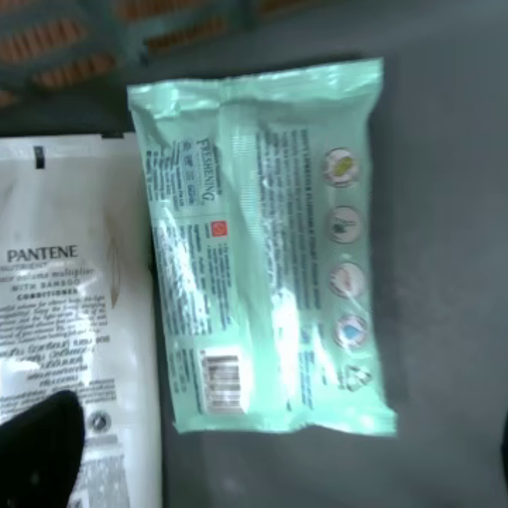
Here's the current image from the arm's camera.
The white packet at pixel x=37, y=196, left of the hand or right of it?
left
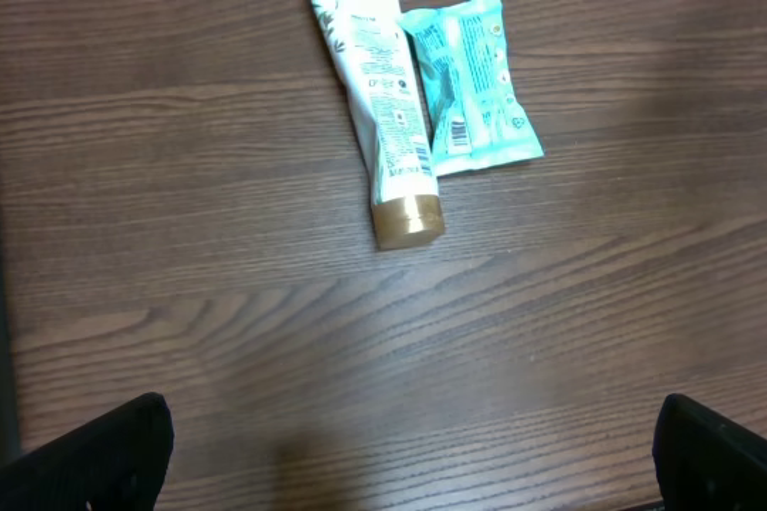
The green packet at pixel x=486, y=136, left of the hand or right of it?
right
